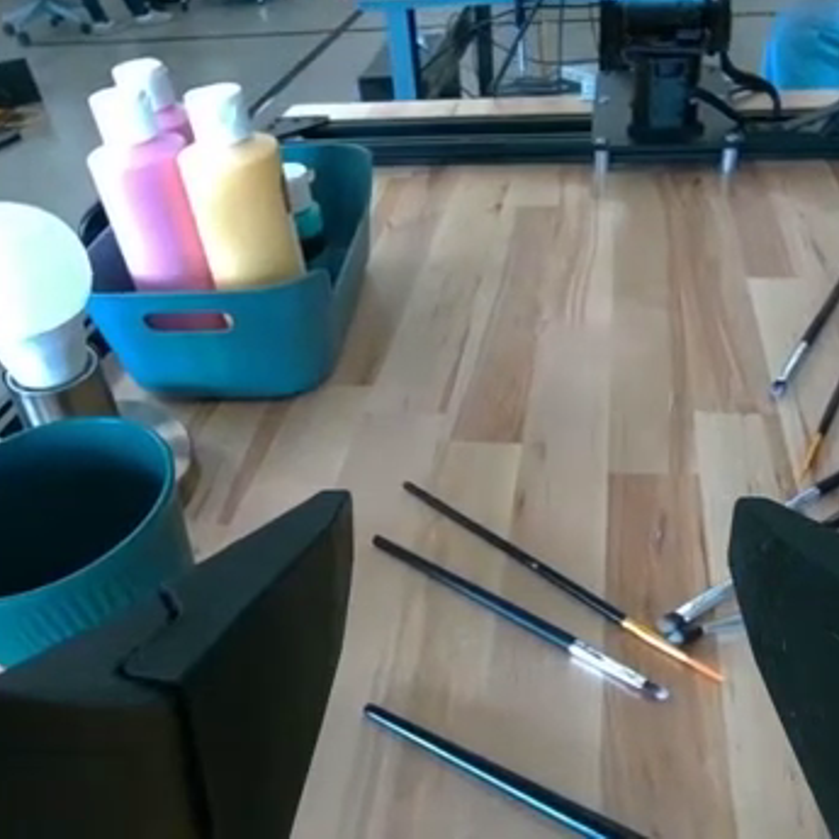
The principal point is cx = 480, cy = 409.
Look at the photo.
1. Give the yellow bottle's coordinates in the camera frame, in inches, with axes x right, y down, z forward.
(-4.7, -4.4, 15.0)
